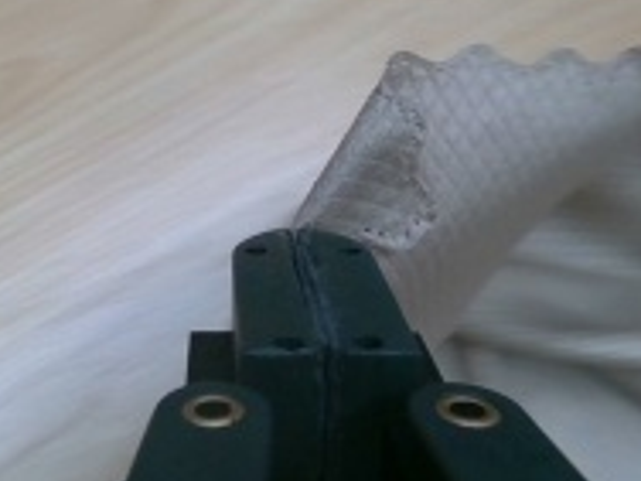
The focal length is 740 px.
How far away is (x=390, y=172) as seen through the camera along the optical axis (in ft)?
0.550

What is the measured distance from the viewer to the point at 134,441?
15.6 centimetres

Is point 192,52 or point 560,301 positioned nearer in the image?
point 560,301

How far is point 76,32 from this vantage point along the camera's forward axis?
0.211 m

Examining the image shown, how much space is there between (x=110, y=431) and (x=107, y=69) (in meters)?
0.105

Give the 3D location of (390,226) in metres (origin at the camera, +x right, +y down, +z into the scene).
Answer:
(0.015, -0.003, 0.167)

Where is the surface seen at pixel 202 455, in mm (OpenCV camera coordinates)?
(-11, 20, 66)

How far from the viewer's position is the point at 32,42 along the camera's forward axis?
20.6cm

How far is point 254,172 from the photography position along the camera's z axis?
199mm

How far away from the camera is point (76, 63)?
20.5 centimetres

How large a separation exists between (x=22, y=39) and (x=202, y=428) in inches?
6.78

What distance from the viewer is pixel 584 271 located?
193mm

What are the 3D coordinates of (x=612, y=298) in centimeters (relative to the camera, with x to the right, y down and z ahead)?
(7.1, 1.4, 19.2)

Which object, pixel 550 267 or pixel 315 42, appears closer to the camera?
pixel 550 267

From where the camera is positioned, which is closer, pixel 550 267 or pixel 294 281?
pixel 294 281

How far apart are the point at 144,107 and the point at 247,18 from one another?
0.048 metres

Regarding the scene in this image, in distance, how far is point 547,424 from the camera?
6.99 inches

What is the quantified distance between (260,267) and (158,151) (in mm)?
91

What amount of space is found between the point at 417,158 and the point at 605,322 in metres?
0.064

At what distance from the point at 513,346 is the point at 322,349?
10.8 cm

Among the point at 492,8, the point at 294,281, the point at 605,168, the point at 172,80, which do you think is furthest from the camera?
the point at 492,8

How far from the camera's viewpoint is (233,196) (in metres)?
0.193

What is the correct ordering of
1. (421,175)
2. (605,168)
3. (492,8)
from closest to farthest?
(421,175)
(605,168)
(492,8)
